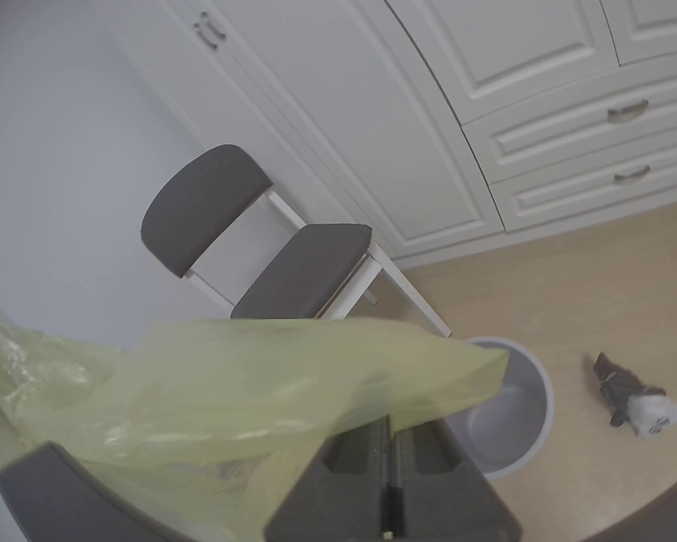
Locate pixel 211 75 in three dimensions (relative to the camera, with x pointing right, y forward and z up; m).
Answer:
(-0.409, 0.586, 0.564)

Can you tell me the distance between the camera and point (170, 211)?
61.6 cm

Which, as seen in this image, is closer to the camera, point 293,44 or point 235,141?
point 293,44

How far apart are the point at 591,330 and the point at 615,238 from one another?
30.2 centimetres

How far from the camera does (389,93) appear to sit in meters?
0.48

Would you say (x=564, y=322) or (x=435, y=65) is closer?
(x=435, y=65)

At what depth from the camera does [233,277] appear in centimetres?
109.2

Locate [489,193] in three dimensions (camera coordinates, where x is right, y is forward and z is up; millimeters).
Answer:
(407, 575, 210)

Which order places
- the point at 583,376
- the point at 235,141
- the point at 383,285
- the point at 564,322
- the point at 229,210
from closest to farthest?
1. the point at 583,376
2. the point at 564,322
3. the point at 229,210
4. the point at 235,141
5. the point at 383,285

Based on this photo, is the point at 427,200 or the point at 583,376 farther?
the point at 427,200

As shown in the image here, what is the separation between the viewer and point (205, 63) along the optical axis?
55.8 centimetres

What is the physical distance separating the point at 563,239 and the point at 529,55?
0.54m

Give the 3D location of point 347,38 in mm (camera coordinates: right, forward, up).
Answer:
(-4, 411, 502)

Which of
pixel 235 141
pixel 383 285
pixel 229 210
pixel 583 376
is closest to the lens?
pixel 583 376

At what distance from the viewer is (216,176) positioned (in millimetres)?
645

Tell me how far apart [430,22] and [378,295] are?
912mm

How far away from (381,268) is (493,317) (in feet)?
1.25

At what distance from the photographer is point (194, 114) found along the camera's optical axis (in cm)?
72.9

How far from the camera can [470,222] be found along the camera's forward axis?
681mm

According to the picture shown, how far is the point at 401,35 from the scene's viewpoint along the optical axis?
36.7 cm

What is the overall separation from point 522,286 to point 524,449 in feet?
1.41

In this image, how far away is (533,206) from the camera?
54.2 cm

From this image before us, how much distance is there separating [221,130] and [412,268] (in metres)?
0.88
